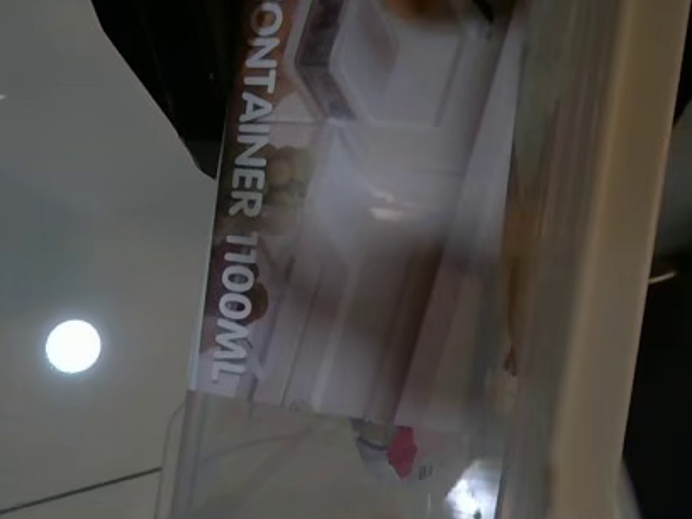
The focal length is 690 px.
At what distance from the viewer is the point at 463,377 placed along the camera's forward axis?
8.6 cm

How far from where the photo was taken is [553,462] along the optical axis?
66 mm

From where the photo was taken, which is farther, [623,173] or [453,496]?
[453,496]

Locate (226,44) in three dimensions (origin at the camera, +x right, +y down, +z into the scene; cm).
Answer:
(-1.4, -2.6, 8.3)

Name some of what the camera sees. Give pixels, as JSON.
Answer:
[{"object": "clear storage container", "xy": [399, 297]}]

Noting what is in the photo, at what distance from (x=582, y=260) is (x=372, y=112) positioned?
0.102 feet

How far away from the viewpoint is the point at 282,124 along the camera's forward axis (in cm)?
8.3

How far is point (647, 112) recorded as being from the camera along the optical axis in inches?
2.51

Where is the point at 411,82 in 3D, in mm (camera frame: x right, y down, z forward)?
(8, -21, 81)

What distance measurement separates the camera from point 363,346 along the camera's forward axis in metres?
0.09

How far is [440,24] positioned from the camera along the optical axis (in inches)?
3.17

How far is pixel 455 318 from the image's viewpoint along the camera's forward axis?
0.09 meters

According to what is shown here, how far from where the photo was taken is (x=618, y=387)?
65 mm

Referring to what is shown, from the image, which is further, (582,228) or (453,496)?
(453,496)

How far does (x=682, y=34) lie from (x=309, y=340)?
0.05 meters

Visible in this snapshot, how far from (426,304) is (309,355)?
0.02m
